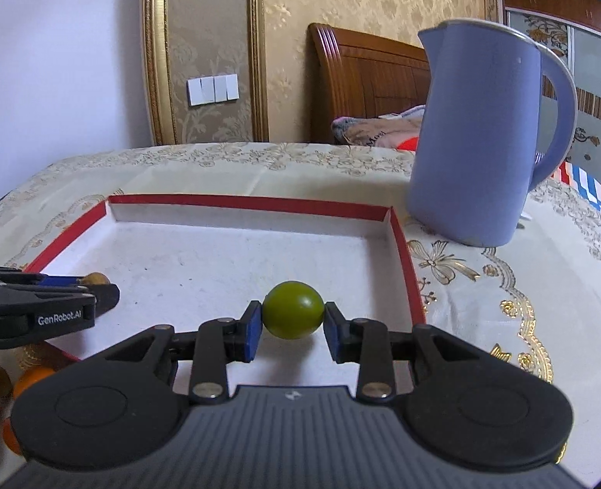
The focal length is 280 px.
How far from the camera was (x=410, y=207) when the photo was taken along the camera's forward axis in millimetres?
317

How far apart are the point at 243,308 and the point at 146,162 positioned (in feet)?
1.443

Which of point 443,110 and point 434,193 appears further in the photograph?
point 434,193

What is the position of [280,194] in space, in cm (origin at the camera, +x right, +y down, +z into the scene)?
(-2.5, -6.2, 35.7)

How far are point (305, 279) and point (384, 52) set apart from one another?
1356 mm

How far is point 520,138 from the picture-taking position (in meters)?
0.210

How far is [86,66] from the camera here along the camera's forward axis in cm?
59.4

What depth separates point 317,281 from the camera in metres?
0.225

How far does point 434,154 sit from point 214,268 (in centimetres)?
24.7

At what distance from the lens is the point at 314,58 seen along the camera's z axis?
102.0 centimetres

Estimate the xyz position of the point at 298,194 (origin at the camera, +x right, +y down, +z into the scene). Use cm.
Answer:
(-0.3, -6.3, 35.6)

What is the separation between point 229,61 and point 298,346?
37.65 inches

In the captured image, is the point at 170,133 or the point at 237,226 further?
the point at 170,133

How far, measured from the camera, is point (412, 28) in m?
1.216

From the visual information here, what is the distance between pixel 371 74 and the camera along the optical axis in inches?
43.48

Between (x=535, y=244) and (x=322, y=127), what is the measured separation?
0.985 m

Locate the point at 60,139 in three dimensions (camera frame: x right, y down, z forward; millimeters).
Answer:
(-789, -341, 651)

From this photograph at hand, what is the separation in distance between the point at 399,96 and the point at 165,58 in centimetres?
108.7

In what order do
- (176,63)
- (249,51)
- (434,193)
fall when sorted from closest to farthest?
(434,193) < (176,63) < (249,51)

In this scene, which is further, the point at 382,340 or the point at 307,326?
the point at 307,326

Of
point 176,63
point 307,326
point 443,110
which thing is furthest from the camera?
point 176,63

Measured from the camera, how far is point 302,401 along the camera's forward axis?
0.055m

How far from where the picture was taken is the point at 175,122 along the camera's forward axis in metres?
0.812
